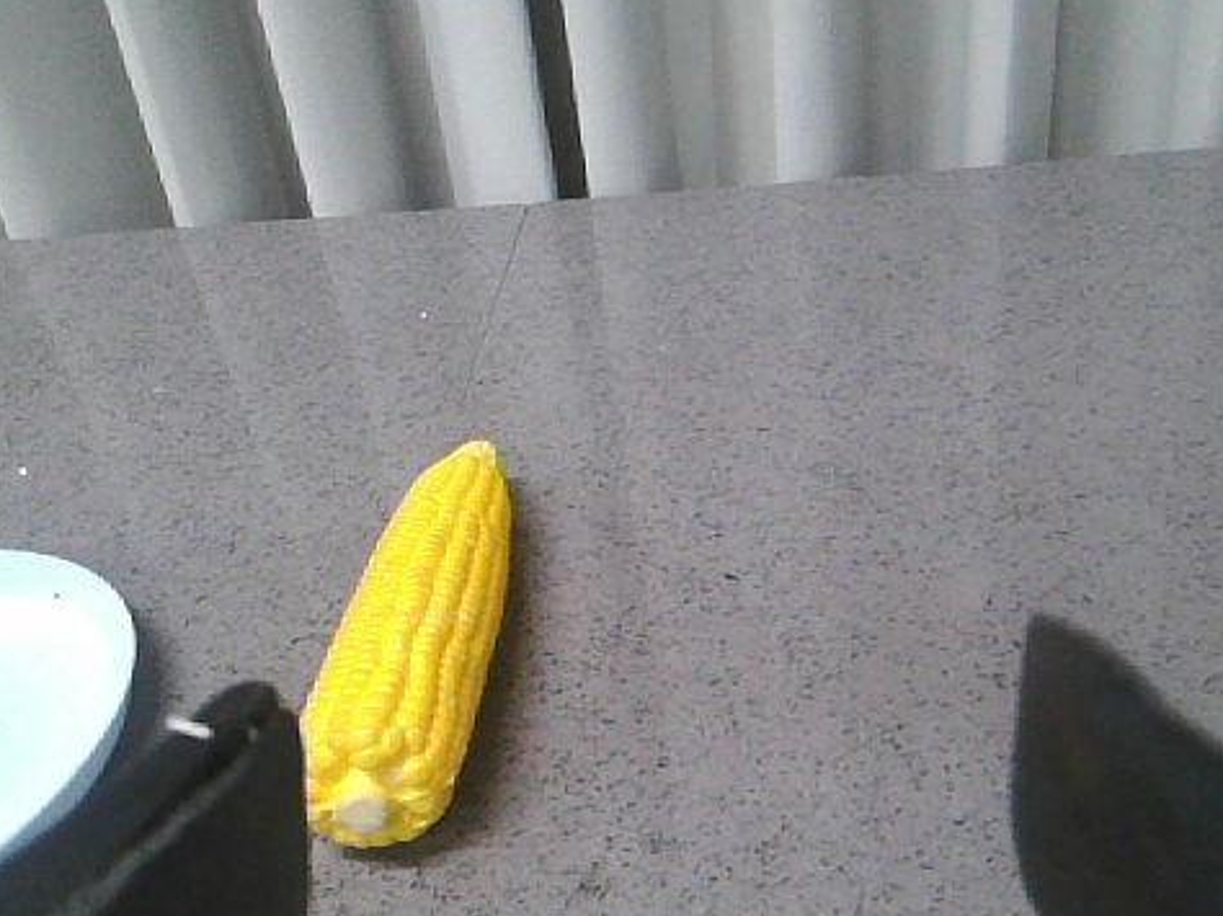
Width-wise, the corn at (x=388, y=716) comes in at 46 mm.
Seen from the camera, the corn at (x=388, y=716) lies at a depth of 350 mm.
